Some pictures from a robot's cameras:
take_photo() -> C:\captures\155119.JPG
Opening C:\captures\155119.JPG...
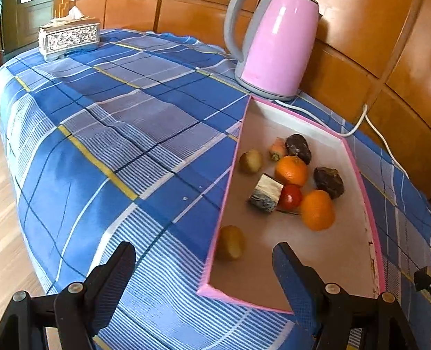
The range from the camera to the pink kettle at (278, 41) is 324 millimetres.
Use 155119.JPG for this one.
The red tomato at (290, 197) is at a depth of 201 millimetres.
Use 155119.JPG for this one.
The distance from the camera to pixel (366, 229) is 205 millimetres.
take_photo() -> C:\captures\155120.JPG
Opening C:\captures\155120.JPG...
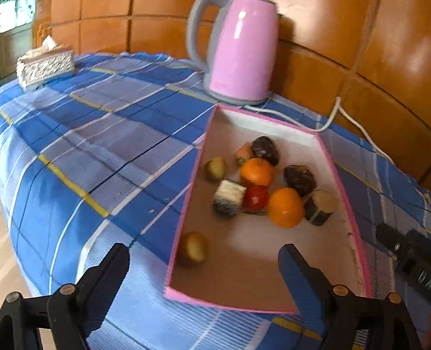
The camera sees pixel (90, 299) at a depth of 59 millimetres.
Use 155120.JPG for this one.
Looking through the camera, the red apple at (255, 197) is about 211 millimetres away.
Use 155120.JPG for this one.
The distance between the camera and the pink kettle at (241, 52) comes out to 353 millimetres.
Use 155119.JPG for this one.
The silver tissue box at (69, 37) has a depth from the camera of 362 millimetres.
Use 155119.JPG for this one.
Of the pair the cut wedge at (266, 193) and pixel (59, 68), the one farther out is pixel (59, 68).
